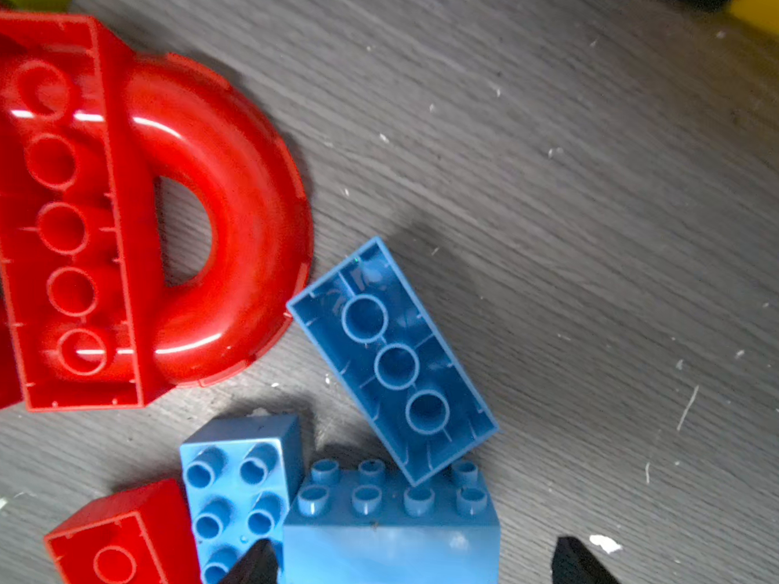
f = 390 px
If I want the fingers aimed exactly at the blue lego at 359,312, how do I shift them without going forward in inches? 0.7 to the left and 1.6 up
My fingers vs the blue brick at 371,530: how far apart, left to right in inches? 0.5 to the left
Compute the distance along the gripper's forward axis from the finger tips to the blue brick at 371,530. (in inches) Just the number. 0.6
